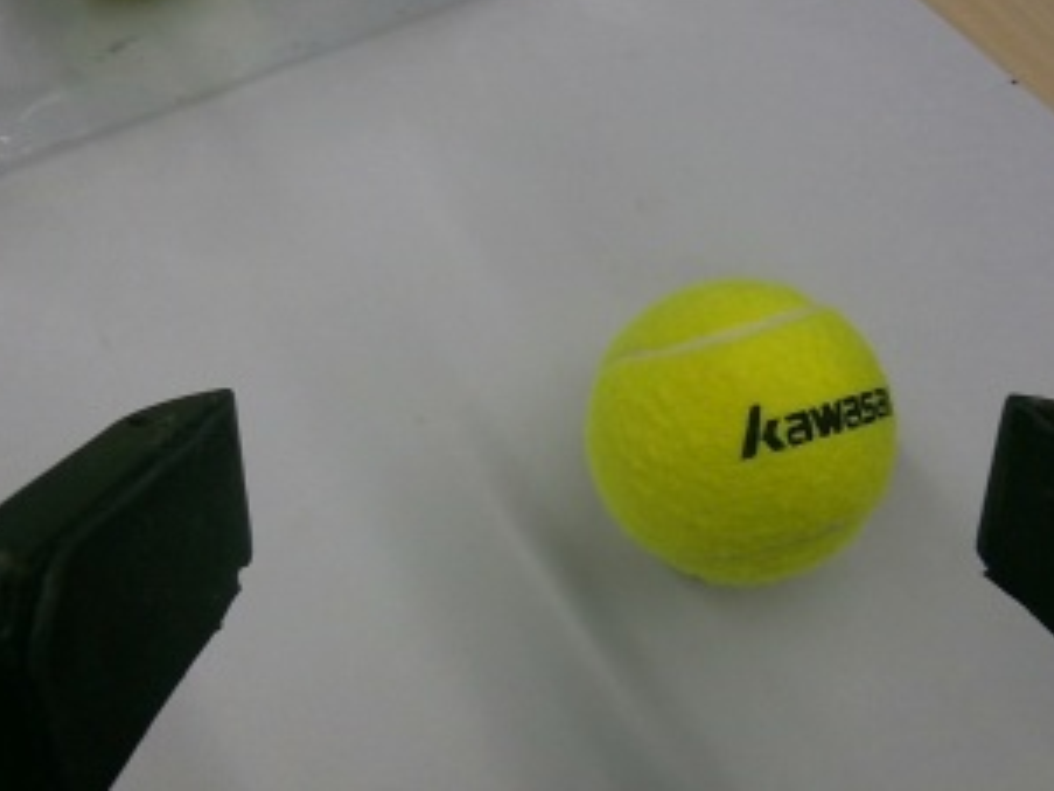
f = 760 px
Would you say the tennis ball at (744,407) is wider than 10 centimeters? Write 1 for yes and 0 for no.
0
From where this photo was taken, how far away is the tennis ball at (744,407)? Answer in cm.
The depth of the tennis ball at (744,407) is 13.9 centimeters.
